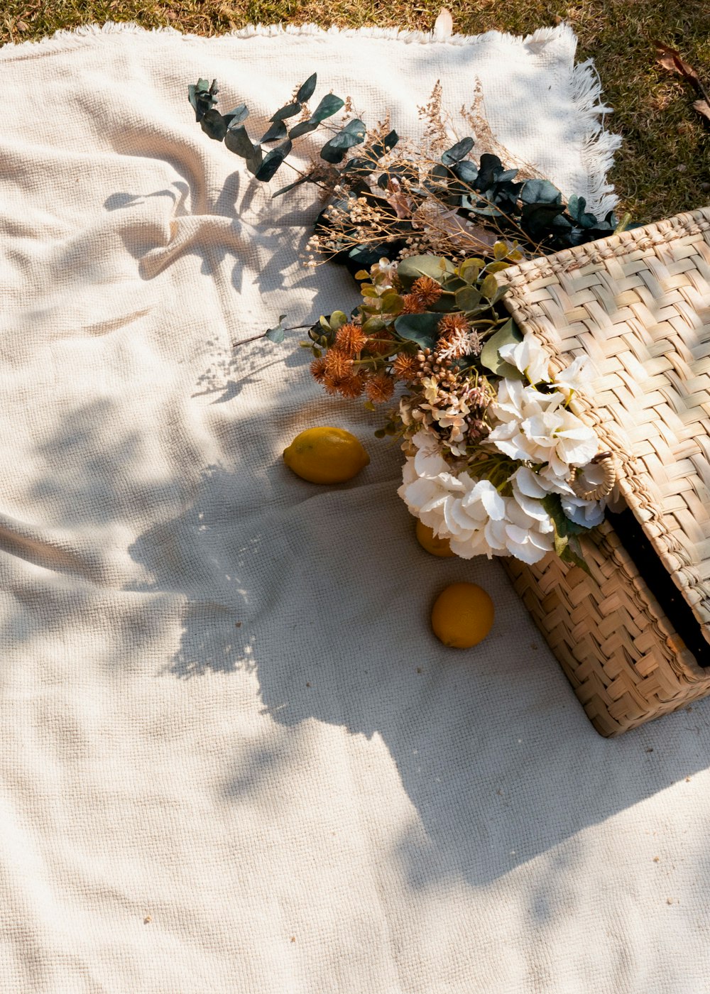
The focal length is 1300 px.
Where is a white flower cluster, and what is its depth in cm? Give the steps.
Pixel: (525, 487)
Opposite edges: (451, 549), (581, 362)
Span in pixels = sqrt((581 - 451)**2 + (549 - 362)**2) = 228 px
Actual span ~ 19.1 cm
Distance = focal length * actual span / span in pixels = 1300 * 19.1 / 228 = 108.9 cm
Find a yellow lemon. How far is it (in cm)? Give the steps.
Pixel: (325, 455)
Opposite edges: (283, 454), (369, 456)
Span in pixels = sqrt((369 - 283)**2 + (456 - 454)**2) = 86 px
Actual span ~ 8.5 cm
Distance = focal length * actual span / span in pixels = 1300 * 8.5 / 86 = 128.5 cm
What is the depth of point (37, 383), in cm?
134.4
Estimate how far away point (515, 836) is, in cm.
121.1
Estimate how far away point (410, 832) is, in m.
1.203
